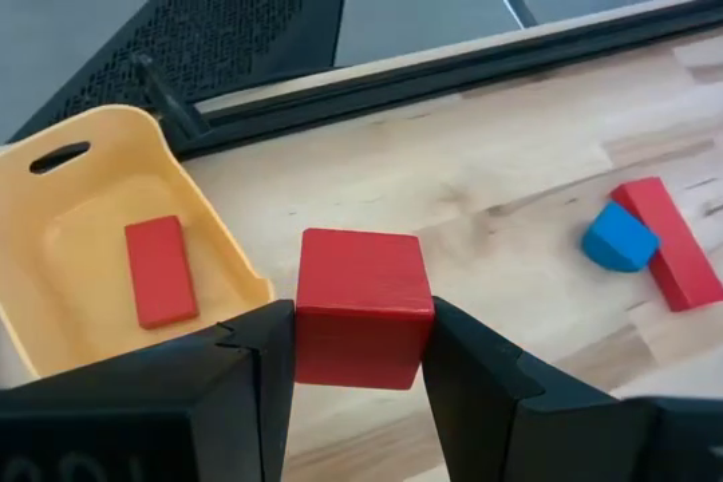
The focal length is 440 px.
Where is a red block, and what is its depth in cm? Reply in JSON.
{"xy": [680, 268], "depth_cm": 27.6}
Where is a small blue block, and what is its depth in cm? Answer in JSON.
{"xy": [619, 241], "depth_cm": 27.1}
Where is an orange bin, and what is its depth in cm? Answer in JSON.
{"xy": [44, 213], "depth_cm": 25.3}
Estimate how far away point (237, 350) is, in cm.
6.8
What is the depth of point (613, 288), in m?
0.28
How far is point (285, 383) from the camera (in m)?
0.09
